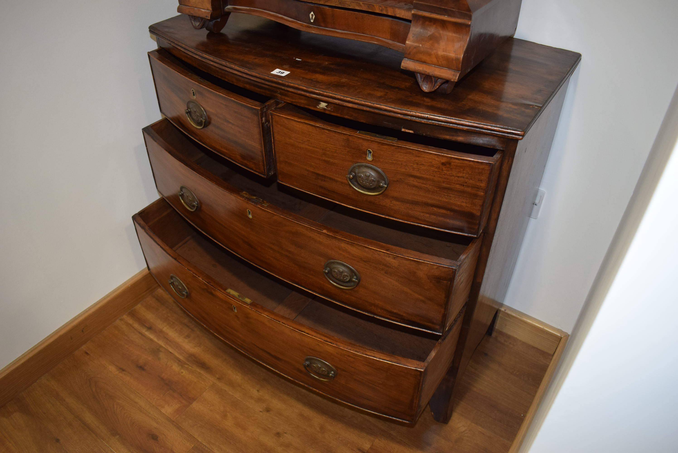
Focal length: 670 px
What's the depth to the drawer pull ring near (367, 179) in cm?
Roughly 137 centimeters.
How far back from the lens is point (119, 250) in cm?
Looks like 213 centimeters.
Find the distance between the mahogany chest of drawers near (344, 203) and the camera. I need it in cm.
That's 145 centimeters.
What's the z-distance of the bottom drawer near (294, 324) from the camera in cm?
About 158 centimeters.
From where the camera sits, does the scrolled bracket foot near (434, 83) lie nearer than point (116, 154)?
yes
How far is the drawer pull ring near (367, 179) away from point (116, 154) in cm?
Best guess: 95 centimeters.
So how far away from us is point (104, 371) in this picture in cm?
It's about 200 centimeters away.
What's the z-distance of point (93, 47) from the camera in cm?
It's about 180 centimeters away.
